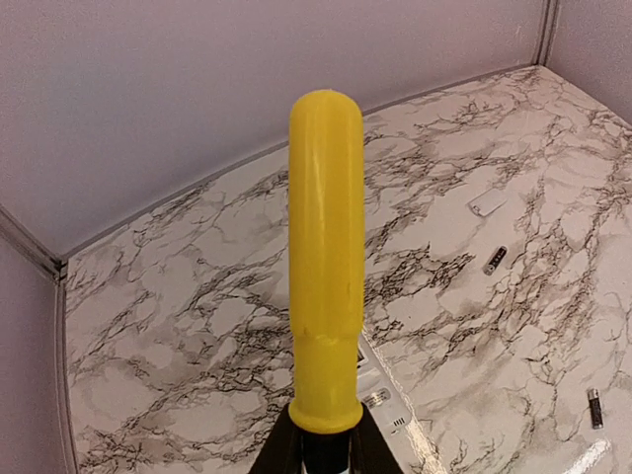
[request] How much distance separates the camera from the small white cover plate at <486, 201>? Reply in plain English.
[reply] Close to 403 mm.
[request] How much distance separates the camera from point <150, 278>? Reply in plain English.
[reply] Close to 417 mm.
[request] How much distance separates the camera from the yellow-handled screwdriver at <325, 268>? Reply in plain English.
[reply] Close to 68 mm.
